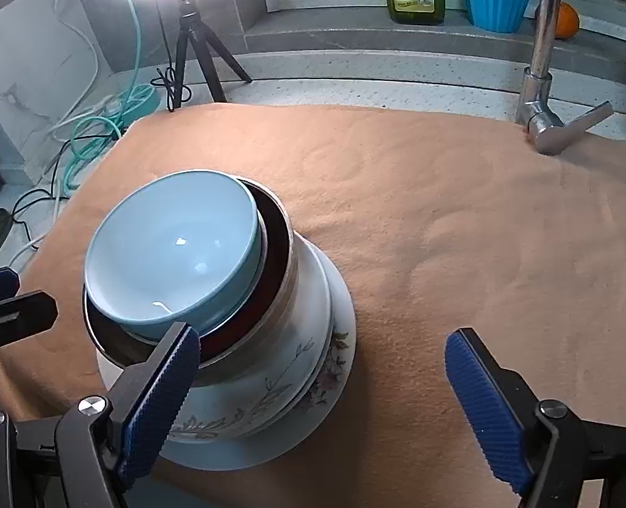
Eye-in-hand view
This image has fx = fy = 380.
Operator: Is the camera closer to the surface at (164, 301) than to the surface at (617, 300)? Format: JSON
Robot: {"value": true}
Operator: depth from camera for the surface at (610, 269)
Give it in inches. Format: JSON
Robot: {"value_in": 10.0}
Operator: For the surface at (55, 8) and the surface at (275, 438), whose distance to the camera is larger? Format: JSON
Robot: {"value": "surface at (55, 8)"}
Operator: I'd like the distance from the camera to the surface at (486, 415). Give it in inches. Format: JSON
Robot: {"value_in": 3.3}
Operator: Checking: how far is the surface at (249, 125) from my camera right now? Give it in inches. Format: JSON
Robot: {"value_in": 17.8}
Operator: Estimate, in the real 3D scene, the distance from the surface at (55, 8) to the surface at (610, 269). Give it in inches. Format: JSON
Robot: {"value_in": 36.2}
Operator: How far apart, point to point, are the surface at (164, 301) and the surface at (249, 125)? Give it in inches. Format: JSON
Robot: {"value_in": 12.4}
